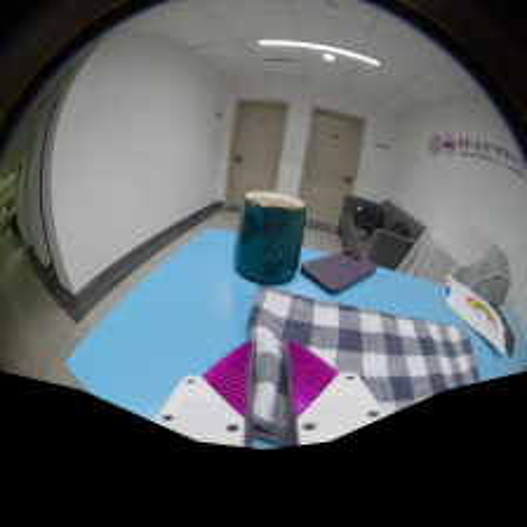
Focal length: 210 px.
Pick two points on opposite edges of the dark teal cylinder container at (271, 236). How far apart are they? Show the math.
True span ~ 9.0 cm
Edge pixels: (239, 233), (302, 243)
Span in the image = sqrt((302 - 239)**2 + (243 - 233)**2) = 64 px
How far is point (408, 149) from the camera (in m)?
2.20
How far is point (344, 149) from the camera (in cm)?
299.3
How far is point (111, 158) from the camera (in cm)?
121.4
